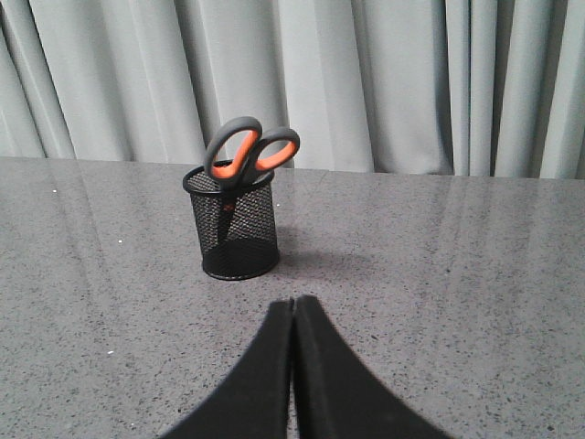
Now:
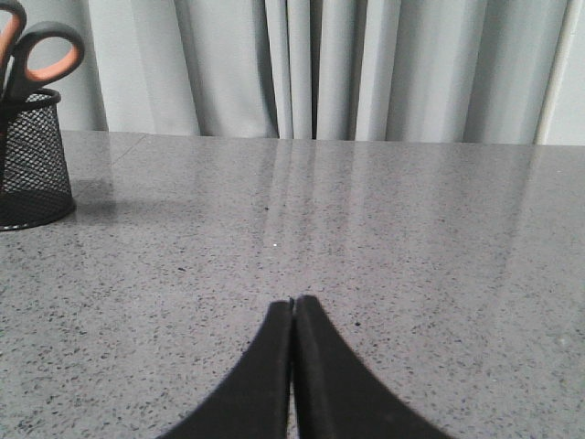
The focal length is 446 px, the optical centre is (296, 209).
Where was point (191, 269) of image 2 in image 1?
[382, 338]
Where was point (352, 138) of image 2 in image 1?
[536, 174]
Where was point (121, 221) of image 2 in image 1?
[317, 276]
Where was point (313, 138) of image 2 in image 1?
[491, 175]
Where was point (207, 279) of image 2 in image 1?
[397, 350]
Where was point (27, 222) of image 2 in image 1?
[247, 273]
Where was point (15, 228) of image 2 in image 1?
[239, 278]
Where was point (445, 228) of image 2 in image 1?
out of view
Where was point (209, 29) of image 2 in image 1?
[389, 73]
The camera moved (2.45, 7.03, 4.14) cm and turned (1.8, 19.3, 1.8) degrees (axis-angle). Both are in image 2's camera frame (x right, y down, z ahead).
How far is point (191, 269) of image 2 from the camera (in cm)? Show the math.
In image 1: (382, 338)
Lens distortion: small
With the camera's turn undone = (382, 338) rotated by (-1.8, -19.3, -1.8) degrees = (235, 352)
Shift in y = 352 - 269 = 83 px
Pixels from centre = 352 - 209 = 143 px
Depth = (focal length * move down - pixels from centre * move ahead) / shift = (446 * 7.03 - 143 * 4.14) / 83 = (3135.38 - 592.02) / 83 = 2543.36 / 83 = 30.6 cm
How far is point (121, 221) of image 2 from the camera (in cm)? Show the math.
In image 1: (317, 276)
Lens distortion: small
With the camera's turn undone = (317, 276) rotated by (-1.8, -19.3, -1.8) degrees = (165, 295)
Shift in y = 295 - 221 = 74 px
Pixels from centre = 295 - 209 = 86 px
Depth = (focal length * move down - pixels from centre * move ahead) / shift = (446 * 7.03 - 86 * 4.14) / 74 = (3135.38 - 356.04) / 74 = 2779.34 / 74 = 37.6 cm
